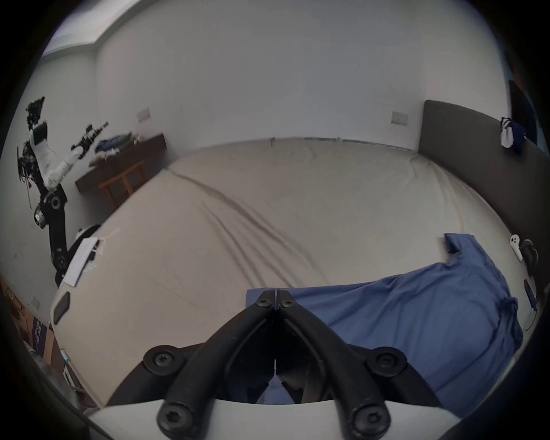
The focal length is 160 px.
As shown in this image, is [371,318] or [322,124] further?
[322,124]

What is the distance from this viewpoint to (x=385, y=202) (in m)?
0.42

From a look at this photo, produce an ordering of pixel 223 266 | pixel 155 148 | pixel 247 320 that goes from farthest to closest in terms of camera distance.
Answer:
1. pixel 155 148
2. pixel 223 266
3. pixel 247 320

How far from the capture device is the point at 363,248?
0.30m

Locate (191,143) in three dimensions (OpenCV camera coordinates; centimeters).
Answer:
(-70.8, -66.0, 116.6)

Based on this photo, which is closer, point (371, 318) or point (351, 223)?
point (371, 318)

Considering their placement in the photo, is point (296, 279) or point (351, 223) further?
point (351, 223)

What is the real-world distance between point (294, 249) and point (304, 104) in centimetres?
110.4

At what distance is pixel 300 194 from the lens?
18.75 inches

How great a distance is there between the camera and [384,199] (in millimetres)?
434

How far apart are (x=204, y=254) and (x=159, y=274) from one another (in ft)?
0.37

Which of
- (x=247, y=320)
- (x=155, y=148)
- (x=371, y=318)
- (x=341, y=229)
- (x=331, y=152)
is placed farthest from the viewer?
(x=155, y=148)

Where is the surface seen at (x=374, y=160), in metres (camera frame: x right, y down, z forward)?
(0.514, -0.313, 0.709)

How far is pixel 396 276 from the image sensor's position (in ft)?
0.77

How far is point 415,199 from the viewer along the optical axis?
423 millimetres

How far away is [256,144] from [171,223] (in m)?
0.82

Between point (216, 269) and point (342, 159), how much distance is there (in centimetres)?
72.0

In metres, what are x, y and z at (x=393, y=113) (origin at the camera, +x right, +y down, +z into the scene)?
(0.933, -0.849, 0.877)

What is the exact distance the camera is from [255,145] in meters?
1.01

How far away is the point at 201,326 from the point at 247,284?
10.6 centimetres

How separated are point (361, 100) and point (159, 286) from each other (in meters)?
1.47

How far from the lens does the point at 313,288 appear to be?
0.24 m

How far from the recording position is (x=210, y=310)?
22.6 cm
